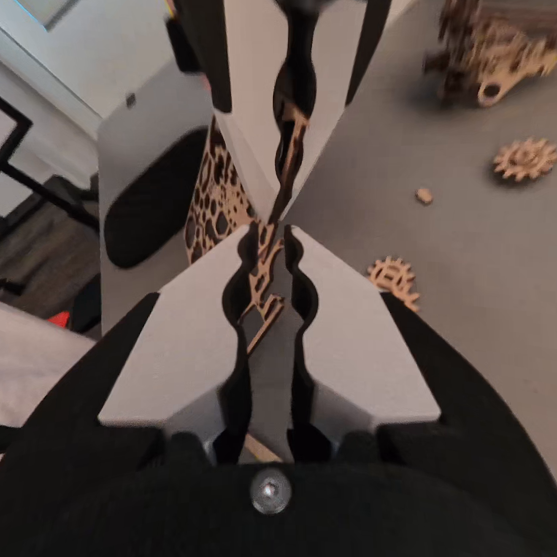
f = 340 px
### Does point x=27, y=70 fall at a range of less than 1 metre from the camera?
No.

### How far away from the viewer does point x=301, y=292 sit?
0.10 metres, roughly.

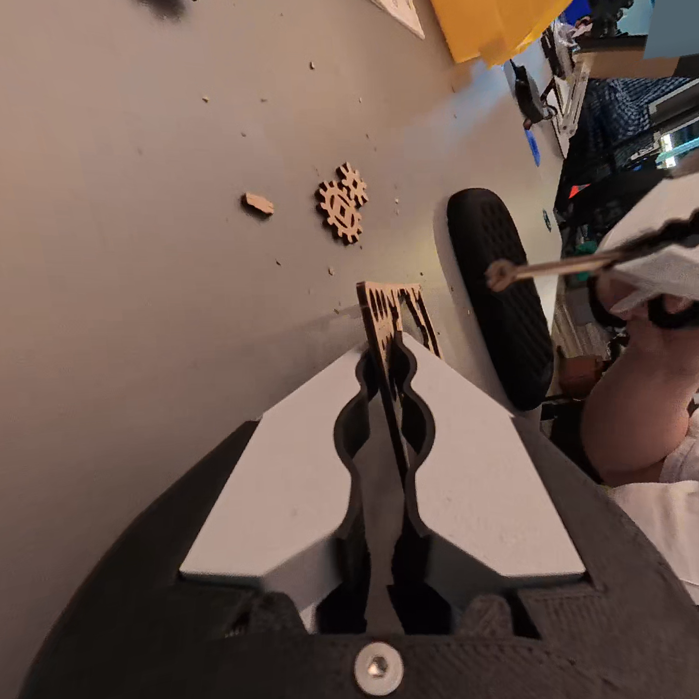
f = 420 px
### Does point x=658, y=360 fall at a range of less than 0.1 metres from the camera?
No.

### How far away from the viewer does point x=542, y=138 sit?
0.94 metres, roughly.

